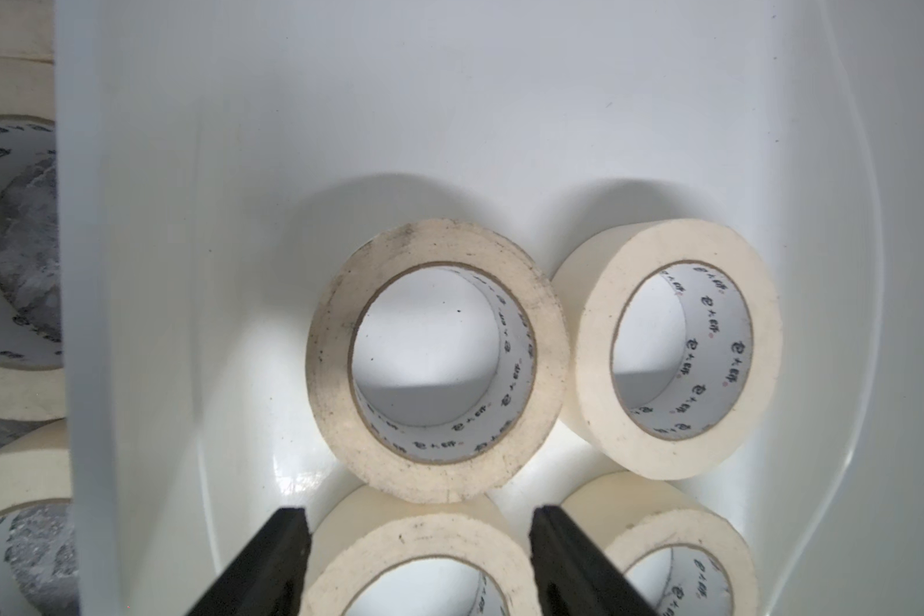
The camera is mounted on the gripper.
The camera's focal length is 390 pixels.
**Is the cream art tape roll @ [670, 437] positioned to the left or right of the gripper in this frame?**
right

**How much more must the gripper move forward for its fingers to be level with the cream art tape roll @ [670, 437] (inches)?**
3 inches

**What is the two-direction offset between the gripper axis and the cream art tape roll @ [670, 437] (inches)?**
right: 5 inches / down: 2 inches

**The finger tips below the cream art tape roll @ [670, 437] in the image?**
yes

